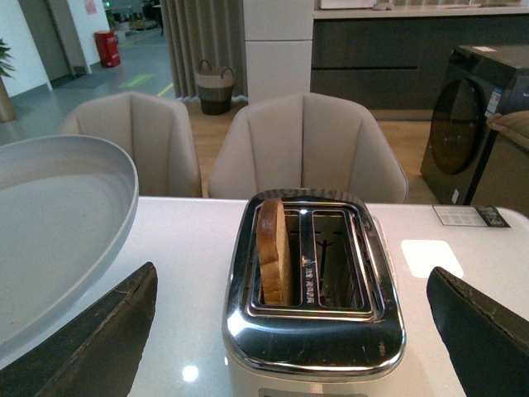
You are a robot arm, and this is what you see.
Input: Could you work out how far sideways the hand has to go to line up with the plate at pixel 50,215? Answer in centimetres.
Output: left 16.6 cm
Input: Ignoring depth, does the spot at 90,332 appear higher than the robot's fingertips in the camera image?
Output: no
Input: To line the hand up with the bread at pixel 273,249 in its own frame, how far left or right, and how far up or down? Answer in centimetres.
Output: left 0.1 cm and down 11.2 cm
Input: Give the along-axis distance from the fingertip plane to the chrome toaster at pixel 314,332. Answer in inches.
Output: 3.8 in
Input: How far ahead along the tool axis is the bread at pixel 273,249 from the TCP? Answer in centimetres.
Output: 15.6 cm
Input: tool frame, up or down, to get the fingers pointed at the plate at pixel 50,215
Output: down
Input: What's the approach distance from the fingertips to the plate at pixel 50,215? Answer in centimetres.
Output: 12.7 cm
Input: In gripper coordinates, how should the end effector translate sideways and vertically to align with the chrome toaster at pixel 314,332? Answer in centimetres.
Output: right 3.1 cm and down 14.6 cm
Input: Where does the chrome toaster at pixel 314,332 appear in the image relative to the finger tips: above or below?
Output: below
